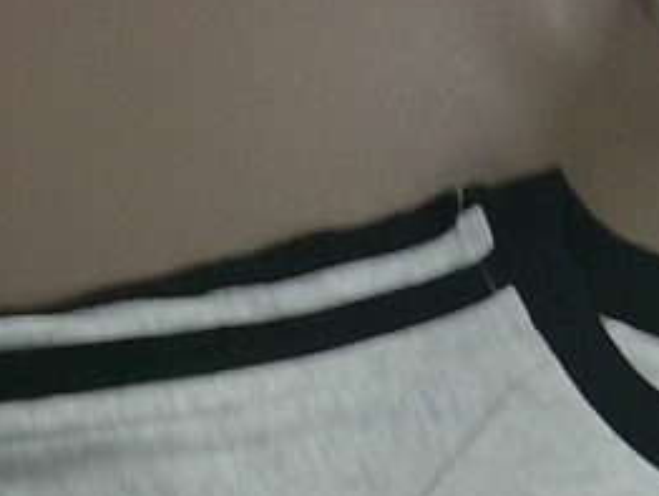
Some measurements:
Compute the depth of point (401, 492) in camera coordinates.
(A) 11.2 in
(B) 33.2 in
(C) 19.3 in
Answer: A
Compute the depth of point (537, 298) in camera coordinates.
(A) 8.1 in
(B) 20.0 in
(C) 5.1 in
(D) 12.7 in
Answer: D
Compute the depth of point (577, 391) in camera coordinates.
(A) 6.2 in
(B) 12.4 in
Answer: B
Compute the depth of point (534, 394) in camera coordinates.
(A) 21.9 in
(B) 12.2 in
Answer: B
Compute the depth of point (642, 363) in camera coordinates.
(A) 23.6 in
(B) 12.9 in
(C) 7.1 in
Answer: B
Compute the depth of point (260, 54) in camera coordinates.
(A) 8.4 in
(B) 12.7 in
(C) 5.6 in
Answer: B
